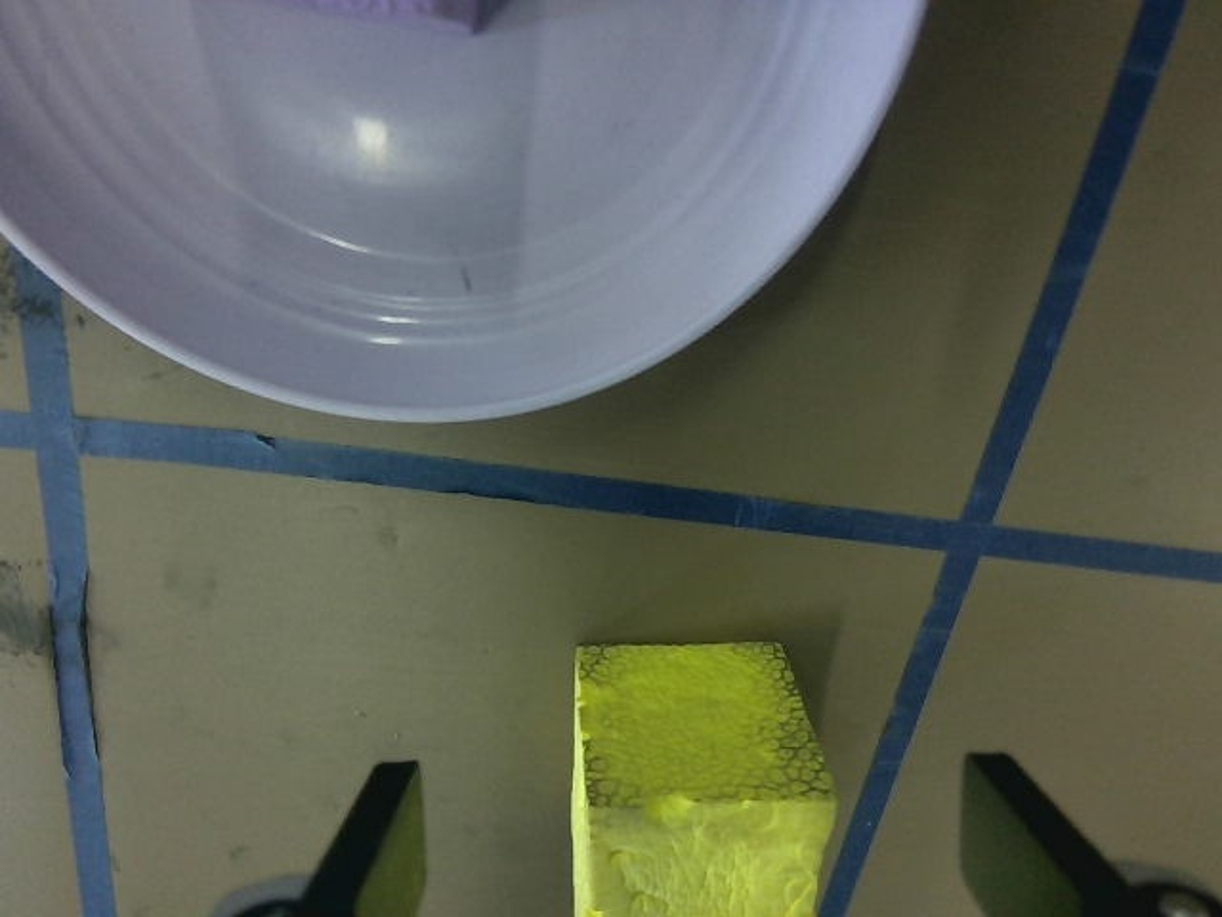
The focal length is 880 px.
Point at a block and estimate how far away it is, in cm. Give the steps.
Position in the image: (701, 782)
Opposite edges: (575, 779), (829, 779)
Size in the image = 829 - 575 = 254 px
Physical size ~ 6.0 cm
Depth = focal length * physical size / size in the image = 880 * 6.0 / 254 = 20.8 cm
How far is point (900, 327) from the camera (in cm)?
22.0
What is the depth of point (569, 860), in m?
0.286
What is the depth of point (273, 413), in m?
0.219
